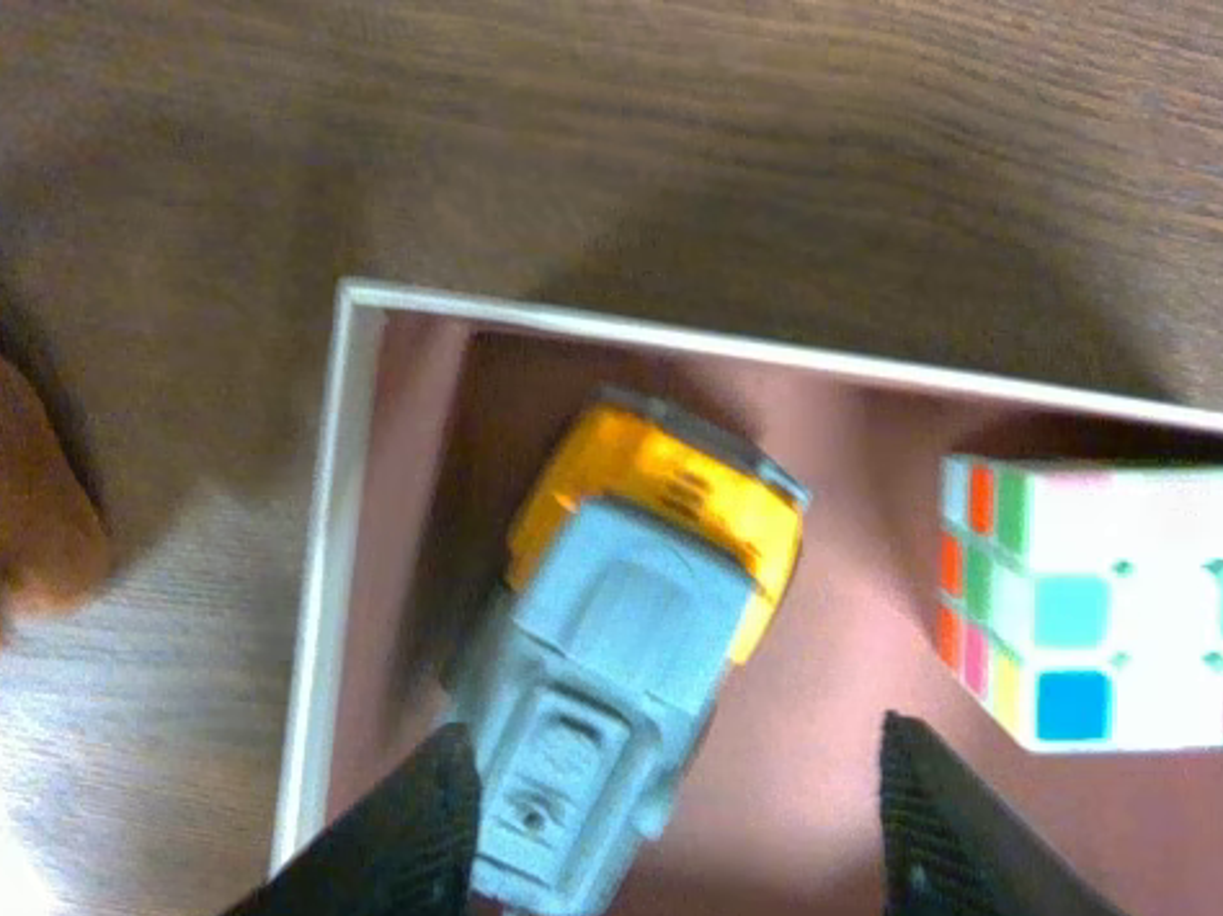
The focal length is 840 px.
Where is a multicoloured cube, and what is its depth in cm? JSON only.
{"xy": [1123, 571], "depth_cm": 16.2}
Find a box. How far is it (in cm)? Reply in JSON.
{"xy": [780, 847], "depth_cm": 22.9}
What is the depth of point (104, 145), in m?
0.216
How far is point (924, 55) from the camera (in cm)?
21.0
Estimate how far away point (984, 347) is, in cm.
21.6
